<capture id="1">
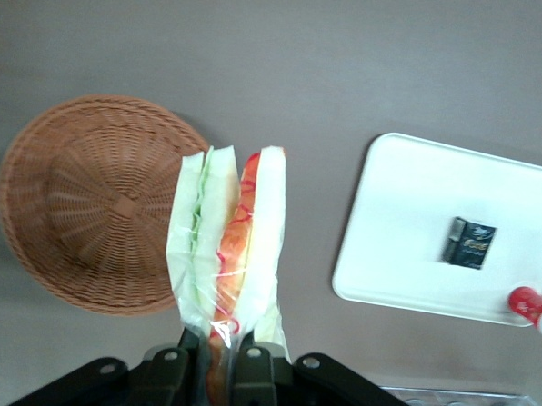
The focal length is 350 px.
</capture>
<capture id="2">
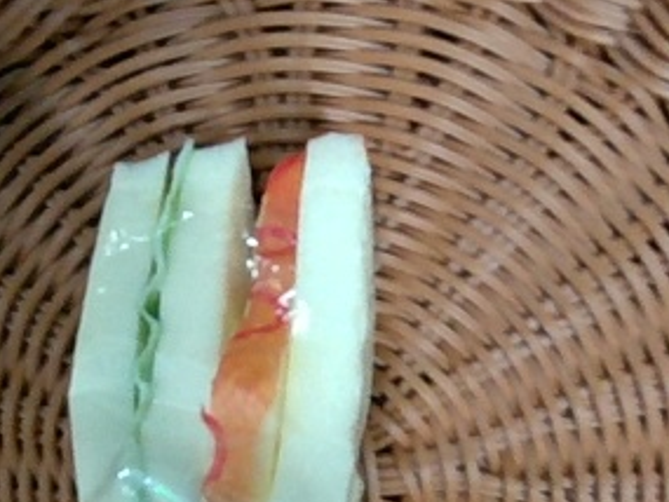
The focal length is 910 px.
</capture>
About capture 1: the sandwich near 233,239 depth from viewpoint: 13.3 centimetres.
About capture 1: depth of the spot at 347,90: 48.8 centimetres.
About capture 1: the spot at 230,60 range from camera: 46.6 centimetres.
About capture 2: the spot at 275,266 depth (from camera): 15.7 centimetres.
